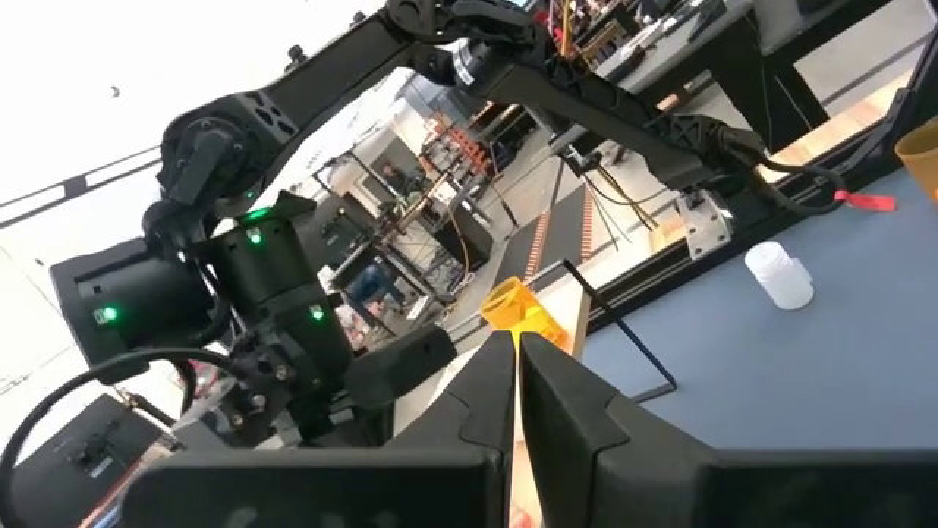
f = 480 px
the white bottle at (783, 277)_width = 1.5 in
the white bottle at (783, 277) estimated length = 2.8 in
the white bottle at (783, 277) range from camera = 16.5 in
